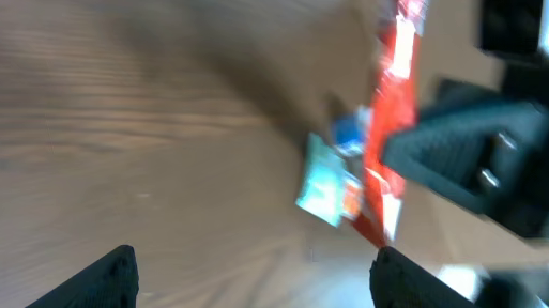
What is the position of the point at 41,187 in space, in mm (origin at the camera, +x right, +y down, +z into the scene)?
(-208, 30, 297)

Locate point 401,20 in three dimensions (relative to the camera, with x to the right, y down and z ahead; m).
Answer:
(0.055, -0.058, 0.153)

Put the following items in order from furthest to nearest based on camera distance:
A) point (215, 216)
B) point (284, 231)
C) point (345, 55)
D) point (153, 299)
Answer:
point (345, 55) > point (284, 231) > point (215, 216) > point (153, 299)

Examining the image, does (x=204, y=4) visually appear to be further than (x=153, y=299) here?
Yes

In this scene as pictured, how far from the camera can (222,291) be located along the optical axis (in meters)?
0.410

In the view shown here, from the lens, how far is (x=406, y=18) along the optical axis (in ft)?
0.502

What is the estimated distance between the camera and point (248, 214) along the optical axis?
0.475 metres

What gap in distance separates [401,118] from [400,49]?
1.26 inches

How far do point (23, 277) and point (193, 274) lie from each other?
166mm

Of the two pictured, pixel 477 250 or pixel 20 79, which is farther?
pixel 477 250

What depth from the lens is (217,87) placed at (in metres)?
0.496

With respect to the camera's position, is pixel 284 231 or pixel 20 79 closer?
pixel 20 79

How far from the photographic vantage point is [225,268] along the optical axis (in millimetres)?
422

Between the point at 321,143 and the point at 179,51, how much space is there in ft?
0.946

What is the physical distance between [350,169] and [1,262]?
569 millimetres

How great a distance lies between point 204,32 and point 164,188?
25.3 centimetres

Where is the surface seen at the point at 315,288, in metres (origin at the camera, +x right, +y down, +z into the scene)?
(0.060, 0.202, 0.535)

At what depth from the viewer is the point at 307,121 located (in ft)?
2.114

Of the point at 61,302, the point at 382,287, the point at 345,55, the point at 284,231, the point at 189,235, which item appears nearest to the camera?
the point at 61,302

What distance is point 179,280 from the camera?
374 mm

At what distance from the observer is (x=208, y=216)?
1.390 ft

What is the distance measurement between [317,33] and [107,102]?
536mm

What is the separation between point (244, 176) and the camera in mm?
488
